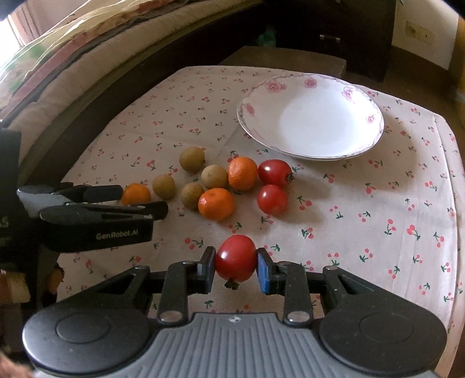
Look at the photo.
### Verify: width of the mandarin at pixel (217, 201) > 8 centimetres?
no

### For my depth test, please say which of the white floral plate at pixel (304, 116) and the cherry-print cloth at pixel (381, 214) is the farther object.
the white floral plate

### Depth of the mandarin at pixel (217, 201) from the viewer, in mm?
200 millimetres

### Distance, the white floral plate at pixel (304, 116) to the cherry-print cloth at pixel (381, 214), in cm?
16.5 centimetres

